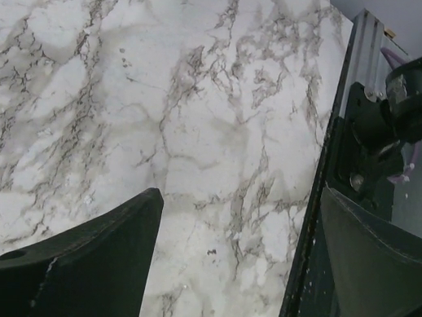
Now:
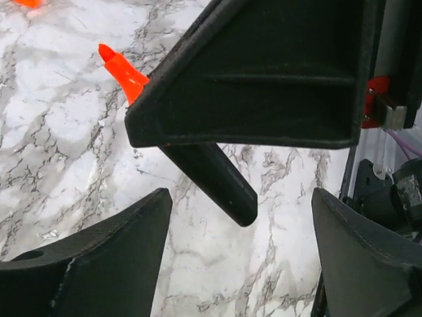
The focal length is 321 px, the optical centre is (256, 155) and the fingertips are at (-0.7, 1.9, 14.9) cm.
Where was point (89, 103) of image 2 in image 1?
[72, 11]
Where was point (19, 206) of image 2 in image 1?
[11, 104]
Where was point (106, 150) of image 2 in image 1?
[93, 57]
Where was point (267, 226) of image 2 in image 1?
[260, 137]
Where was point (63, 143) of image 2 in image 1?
[49, 48]
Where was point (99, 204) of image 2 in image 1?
[91, 107]
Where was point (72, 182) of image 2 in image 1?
[61, 86]
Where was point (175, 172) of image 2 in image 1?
[165, 82]
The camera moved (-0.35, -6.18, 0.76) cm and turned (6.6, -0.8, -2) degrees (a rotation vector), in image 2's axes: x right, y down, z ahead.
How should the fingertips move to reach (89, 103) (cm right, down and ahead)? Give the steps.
In image 1: (72, 11)
Lens distortion: small
Corrected for the turn = (72, 11) rotated by (-6.6, 0.8, 2) degrees = (90, 48)
Disparity in y = 48 - 103 = -55 px
Pixels from centre = 48 - 155 = -107 px
Depth = (focal length * move down - pixels from centre * move ahead) / disparity = (321 * (-6.18) - (-107) * 0.76) / (-55) = (-1983.78 - (-81.32)) / (-55) = -1902.46 / (-55) = 34.6 cm
Right of the camera ~ -18.3 cm
Down from the camera ~ -5.6 cm
From the fingertips = (right, down, depth) - fingertips = (-18.3, -5.6, 34.6) - (-0.7, 1.9, 14.9) = (-17.6, -7.5, 19.7) cm
Between the fingers? no
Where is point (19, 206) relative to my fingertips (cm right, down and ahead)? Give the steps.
In image 1: (11, 104)
Lens distortion: small
Corrected for the turn = (11, 104) rotated by (-6.6, 0.8, 2) degrees = (22, 134)
Disparity in y = 134 - 206 = -72 px
Pixels from centre = 134 - 155 = -21 px
Depth = (focal length * move down - pixels from centre * move ahead) / disparity = (321 * (-6.18) - (-21) * 0.76) / (-72) = (-1983.78 - (-15.96)) / (-72) = -1967.82 / (-72) = 27.3 cm
Right of the camera ~ -20.4 cm
Down from the camera ~ 4.4 cm
From the fingertips = (right, down, depth) - fingertips = (-20.4, 4.4, 27.3) - (-0.7, 1.9, 14.9) = (-19.7, 2.5, 12.4) cm
Between the fingers? no
